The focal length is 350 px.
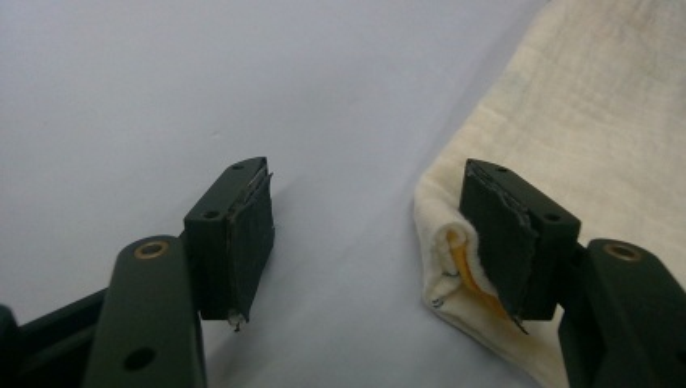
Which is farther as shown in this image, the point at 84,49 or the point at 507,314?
the point at 84,49

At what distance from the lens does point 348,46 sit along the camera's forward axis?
144 millimetres

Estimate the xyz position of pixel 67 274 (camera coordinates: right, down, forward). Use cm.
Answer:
(-7.7, 2.2, 9.7)

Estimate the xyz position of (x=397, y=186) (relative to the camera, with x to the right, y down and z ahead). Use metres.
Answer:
(0.018, -0.002, 0.115)

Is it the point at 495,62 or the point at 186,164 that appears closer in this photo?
the point at 186,164

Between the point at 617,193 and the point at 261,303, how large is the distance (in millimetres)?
107

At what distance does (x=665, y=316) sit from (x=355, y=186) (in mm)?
79

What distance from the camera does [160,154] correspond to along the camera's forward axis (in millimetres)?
117

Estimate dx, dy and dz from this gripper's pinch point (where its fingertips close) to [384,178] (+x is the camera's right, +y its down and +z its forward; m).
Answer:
(0.004, -0.007, 0.005)

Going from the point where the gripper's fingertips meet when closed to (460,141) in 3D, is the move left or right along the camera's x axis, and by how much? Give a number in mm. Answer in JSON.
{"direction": "right", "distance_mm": 26}

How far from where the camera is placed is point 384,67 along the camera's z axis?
140 mm

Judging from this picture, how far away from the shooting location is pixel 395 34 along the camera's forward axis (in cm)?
14.9

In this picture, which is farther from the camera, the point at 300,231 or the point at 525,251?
the point at 300,231

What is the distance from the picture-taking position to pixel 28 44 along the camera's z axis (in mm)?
137

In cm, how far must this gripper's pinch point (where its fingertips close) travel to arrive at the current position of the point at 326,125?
3.4

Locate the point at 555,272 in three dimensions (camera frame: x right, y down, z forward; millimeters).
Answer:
(42, 15, 68)

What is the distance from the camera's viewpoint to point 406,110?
0.426 feet

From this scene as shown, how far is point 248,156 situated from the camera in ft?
0.388

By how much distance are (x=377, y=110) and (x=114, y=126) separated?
0.305 ft

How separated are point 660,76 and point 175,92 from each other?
0.192m

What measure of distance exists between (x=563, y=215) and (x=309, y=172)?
2.89 inches

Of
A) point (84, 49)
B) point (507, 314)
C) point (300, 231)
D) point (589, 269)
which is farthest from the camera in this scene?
point (84, 49)

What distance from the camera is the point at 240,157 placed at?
11.8cm

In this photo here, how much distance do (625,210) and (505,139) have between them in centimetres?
3.9

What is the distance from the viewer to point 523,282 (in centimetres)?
7.0

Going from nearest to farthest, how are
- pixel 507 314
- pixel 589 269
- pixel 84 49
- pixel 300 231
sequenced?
pixel 589 269, pixel 507 314, pixel 300 231, pixel 84 49

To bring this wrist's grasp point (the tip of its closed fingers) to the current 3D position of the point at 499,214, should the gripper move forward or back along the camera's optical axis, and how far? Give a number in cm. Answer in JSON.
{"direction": "back", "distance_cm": 3.3}
